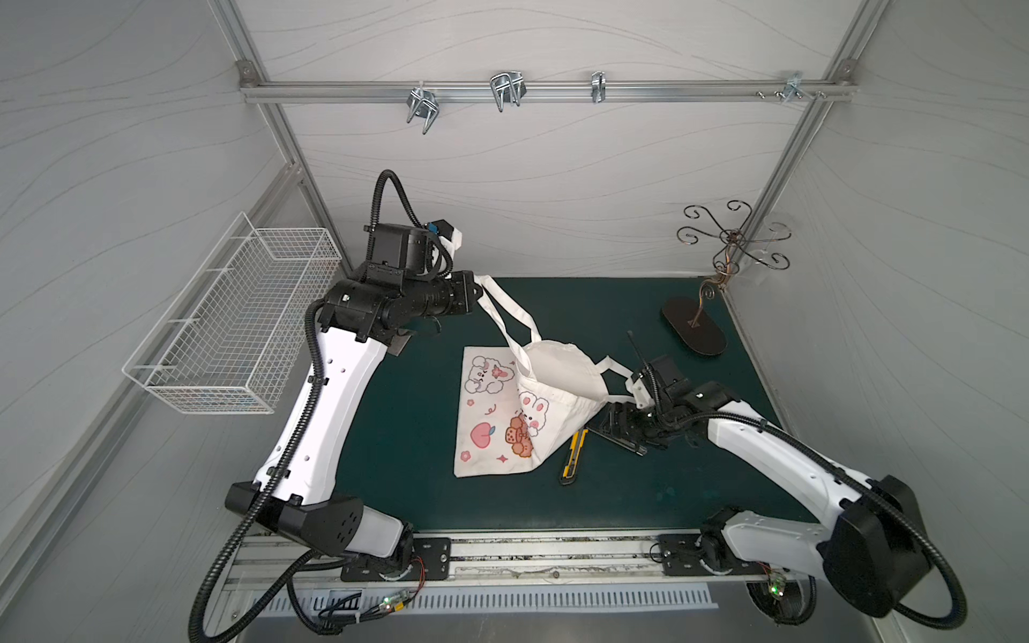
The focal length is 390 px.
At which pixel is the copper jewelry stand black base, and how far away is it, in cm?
(681, 315), 111.4 cm
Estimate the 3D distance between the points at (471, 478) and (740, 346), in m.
0.79
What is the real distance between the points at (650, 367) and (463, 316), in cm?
32.6
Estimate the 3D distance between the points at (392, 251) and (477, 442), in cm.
55.2
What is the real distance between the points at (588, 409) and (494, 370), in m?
0.29
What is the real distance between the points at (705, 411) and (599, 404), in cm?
31.9
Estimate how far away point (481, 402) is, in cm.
96.2
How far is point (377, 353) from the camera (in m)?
0.45
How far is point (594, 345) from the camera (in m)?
0.91
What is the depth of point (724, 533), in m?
0.64
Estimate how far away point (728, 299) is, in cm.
125.2
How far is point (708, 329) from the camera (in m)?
1.10
